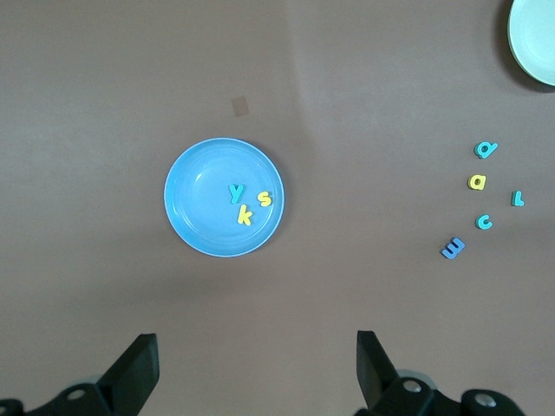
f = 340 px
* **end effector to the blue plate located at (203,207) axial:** 41.4 centimetres
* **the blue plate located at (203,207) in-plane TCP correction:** left 12.1 centimetres / up 3.3 centimetres
